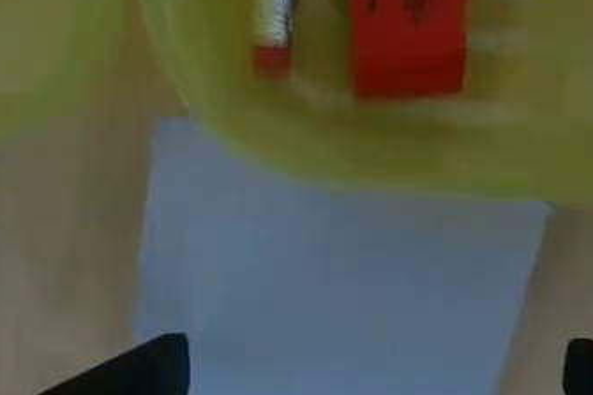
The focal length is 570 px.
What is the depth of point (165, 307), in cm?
11.8
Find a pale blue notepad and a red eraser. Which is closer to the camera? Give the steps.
Pale blue notepad: pixel (339, 328), depth ≈ 12.1 cm
Red eraser: pixel (410, 18), depth ≈ 9.7 cm
Depths: 9.7 < 12.1
Closer: red eraser
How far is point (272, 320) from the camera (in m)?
0.120
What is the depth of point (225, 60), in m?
0.098
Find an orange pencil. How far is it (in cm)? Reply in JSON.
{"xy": [274, 11], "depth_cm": 9.7}
